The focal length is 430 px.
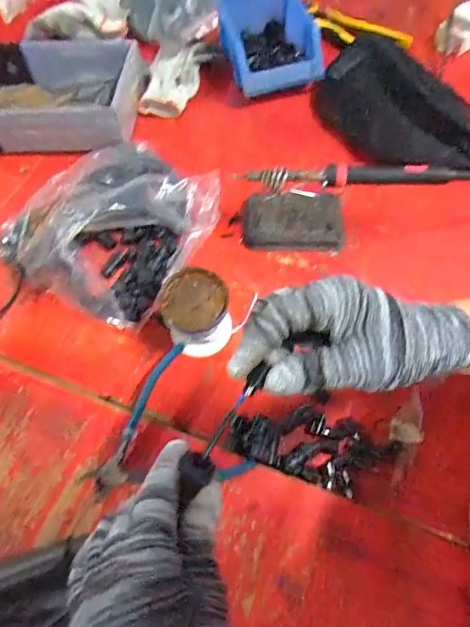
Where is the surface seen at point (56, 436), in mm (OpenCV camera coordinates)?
(-174, 119, 426)

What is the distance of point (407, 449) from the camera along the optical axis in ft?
1.361

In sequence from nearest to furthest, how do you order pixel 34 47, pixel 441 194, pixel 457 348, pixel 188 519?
1. pixel 188 519
2. pixel 457 348
3. pixel 441 194
4. pixel 34 47

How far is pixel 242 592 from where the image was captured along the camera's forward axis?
360mm

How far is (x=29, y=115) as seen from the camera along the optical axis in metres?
0.547

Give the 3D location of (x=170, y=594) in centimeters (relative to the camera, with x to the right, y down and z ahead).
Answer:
(-2.8, 12.1, 19.5)

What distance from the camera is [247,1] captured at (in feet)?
2.048

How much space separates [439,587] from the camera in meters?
0.367

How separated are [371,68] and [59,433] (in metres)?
0.573

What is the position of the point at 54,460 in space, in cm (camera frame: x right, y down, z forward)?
(-17.1, 13.8, 41.6)

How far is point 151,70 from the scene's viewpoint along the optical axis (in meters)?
0.640

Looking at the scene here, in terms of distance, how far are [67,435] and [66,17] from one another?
2.129 feet

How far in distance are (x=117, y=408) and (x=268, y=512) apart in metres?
0.172

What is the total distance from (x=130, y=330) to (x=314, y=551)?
0.884ft

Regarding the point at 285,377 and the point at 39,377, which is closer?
the point at 285,377

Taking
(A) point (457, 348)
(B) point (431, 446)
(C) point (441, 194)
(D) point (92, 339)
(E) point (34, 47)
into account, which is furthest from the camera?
(E) point (34, 47)

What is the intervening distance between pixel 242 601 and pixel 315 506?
94 mm

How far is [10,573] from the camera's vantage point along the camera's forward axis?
35.6cm

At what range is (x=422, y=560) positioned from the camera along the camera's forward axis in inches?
14.78

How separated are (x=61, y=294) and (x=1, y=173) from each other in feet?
0.816

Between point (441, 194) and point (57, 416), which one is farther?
point (441, 194)

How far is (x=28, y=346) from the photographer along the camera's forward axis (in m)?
0.471

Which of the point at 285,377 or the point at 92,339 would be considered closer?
the point at 285,377
